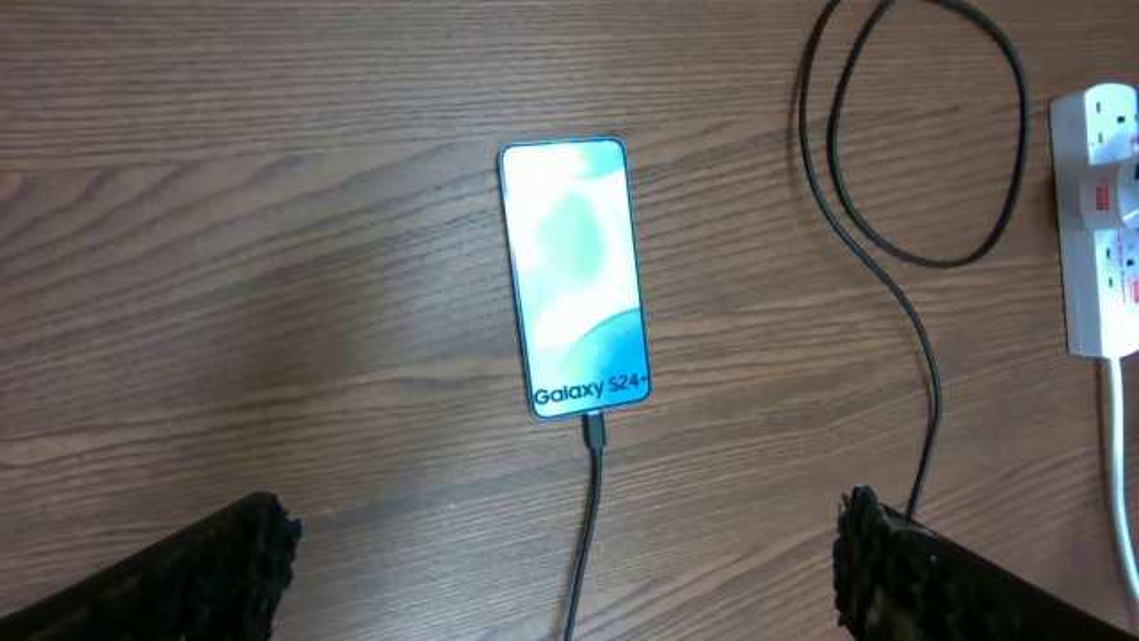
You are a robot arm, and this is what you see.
Q: Does the phone measure wider than 0.18 meters across?
A: No
Q: real length of the phone? In meters, please.
A: 0.157 meters
Q: For this image, determine the depth of the phone. In meters, please.
A: 0.332 meters
